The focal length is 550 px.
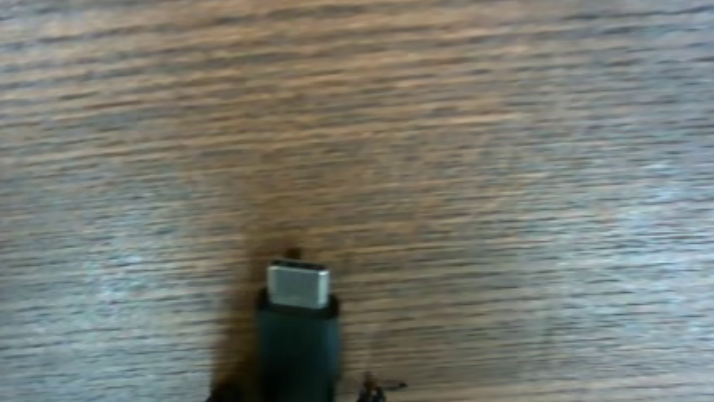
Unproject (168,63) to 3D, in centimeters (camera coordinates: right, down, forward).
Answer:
(-2.3, -1.6, 6.4)

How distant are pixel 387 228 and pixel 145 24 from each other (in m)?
0.041

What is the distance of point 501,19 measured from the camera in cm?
6.6

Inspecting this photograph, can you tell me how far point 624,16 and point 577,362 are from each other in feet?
0.180

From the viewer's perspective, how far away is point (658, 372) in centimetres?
9.7

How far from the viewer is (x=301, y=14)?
63 mm

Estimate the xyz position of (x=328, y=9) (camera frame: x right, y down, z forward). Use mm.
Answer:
(-3, -22, 63)

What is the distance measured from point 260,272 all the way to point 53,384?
4.3 cm

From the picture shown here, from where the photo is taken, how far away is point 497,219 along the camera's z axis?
79 millimetres

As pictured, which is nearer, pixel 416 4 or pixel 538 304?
pixel 416 4

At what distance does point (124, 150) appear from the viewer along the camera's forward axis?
68 mm

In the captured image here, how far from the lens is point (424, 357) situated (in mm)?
90

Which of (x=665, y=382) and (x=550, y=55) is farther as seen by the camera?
(x=665, y=382)

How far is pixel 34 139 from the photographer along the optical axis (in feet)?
0.218

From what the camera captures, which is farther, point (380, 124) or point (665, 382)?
point (665, 382)

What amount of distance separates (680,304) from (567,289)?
0.061 ft

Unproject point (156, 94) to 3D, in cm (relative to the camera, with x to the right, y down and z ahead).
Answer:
(-2.5, -1.3, 6.6)

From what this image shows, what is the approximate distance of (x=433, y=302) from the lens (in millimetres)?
85

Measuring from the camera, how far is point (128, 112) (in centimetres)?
6.6

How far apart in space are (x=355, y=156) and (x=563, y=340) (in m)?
0.047
